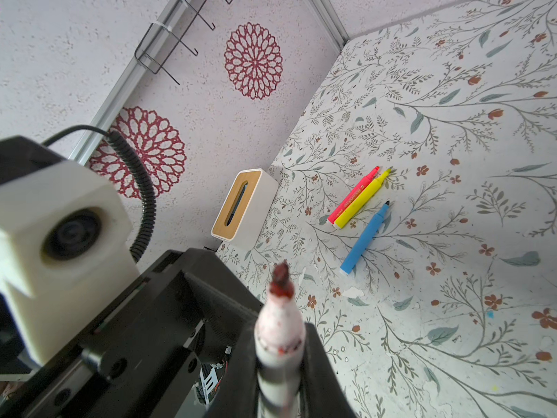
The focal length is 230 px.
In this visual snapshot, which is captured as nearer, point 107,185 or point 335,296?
point 107,185

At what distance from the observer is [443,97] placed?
364mm

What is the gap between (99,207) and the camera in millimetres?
90

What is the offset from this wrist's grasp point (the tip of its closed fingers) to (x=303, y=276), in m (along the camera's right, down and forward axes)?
(0.044, 0.061, 0.313)

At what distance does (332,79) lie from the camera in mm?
622

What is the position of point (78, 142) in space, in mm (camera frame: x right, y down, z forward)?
(-419, -130, 489)

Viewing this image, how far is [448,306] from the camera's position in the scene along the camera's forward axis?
0.829 feet

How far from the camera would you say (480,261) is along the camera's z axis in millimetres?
249

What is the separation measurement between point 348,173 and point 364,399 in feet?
1.04

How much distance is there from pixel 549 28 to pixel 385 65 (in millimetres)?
244

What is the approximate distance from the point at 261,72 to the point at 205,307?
648mm

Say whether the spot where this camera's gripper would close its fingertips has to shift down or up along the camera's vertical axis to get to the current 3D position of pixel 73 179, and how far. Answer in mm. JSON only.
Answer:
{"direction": "up", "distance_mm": 58}

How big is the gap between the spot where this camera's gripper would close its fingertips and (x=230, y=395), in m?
0.04

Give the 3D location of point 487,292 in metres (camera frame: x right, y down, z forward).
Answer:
(0.211, 0.079, 0.236)

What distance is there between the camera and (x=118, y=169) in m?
0.55

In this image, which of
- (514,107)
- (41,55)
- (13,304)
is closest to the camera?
(13,304)

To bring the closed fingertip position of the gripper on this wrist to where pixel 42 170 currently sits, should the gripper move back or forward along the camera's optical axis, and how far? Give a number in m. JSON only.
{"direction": "back", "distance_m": 0.019}

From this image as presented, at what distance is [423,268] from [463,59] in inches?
12.88

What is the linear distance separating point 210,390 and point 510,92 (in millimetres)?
650

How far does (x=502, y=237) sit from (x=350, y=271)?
17.4cm

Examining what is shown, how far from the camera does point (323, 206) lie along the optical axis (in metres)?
0.45

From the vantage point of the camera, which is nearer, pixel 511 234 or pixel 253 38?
pixel 511 234

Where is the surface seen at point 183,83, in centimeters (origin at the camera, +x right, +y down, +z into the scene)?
(-23.1, -28.4, 56.0)

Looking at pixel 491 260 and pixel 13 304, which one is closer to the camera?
pixel 13 304

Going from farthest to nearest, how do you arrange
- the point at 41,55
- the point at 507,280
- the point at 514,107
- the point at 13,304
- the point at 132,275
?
1. the point at 41,55
2. the point at 514,107
3. the point at 507,280
4. the point at 132,275
5. the point at 13,304

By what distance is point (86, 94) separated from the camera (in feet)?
1.59

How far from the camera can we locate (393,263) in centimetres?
31.2
